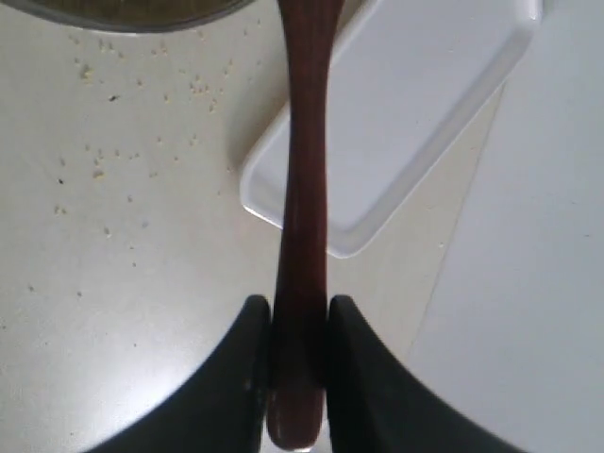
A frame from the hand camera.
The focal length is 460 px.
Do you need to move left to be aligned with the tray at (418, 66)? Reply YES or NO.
NO

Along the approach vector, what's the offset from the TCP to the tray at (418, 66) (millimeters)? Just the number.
234

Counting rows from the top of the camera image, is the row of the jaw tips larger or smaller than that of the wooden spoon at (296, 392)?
smaller

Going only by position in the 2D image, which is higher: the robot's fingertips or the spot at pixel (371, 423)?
the robot's fingertips

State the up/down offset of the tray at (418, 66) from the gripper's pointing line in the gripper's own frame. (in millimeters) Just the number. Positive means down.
-50

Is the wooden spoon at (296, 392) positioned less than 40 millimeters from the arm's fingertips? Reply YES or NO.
YES

